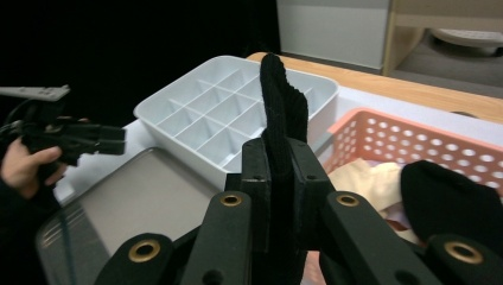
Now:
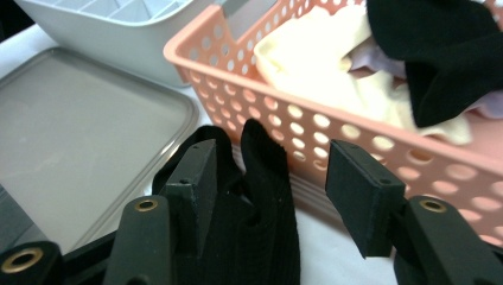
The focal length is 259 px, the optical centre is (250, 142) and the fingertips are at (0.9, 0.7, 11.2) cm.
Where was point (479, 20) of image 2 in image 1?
[493, 212]
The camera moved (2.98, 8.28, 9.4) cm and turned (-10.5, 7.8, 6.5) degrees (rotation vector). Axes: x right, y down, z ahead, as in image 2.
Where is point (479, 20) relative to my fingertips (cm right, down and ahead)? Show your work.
In image 1: (493, 212)
Lens distortion: small
Corrected for the turn = (493, 212) rotated by (10.5, -7.8, -6.5) degrees = (433, 136)
Shift in y = 136 - 20 = 116 px
Pixels from centre = 136 - 142 = -6 px
Depth = (focal length * move down - pixels from centre * move ahead) / shift = (259 * 8.28 - (-6) * 9.4) / 116 = (2144.52 - (-56.4)) / 116 = 2200.92 / 116 = 19.0 cm
Right of the camera = (x - centre x) * depth / focal length = (479 - 250) * 19.0 / 259 = 16.8 cm
Down from the camera = (y - centre y) * depth / focal length = (20 - 142) * 19.0 / 259 = -8.9 cm
Offset = (right, down, depth) - fingertips = (16.8, -8.9, 19.0) - (0.9, 0.7, 11.2) = (15.9, -9.6, 7.8) cm
Would closing now pinch that exact spot? no
